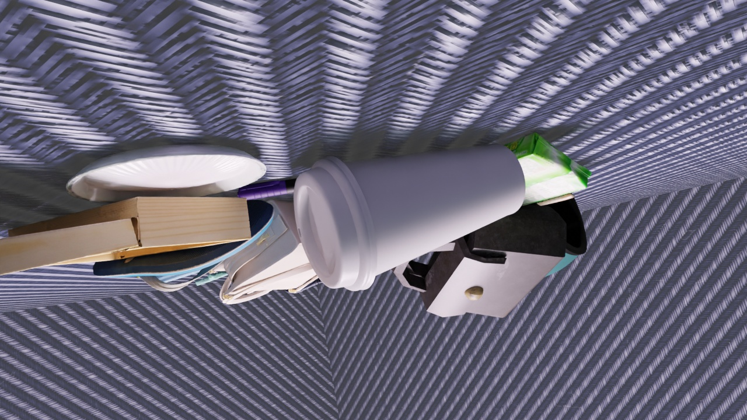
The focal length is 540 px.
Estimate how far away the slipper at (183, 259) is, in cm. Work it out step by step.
Opposite edges: (95, 274), (270, 204)
True size parallel to the image plane ~ 23.7 cm
Size in the image = sqrt((270 - 95)**2 + (274 - 204)**2) = 188 px
Distance = focal length * true size / size in the image = 540 * 23.7 / 188 = 68.1 cm
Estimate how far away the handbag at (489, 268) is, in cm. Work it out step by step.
Opposite edges: (405, 287), (559, 215)
True size parallel to the image plane ~ 23.0 cm
Size in the image = sqrt((559 - 405)**2 + (287 - 215)**2) = 170 px
Distance = focal length * true size / size in the image = 540 * 23.0 / 170 = 73.1 cm
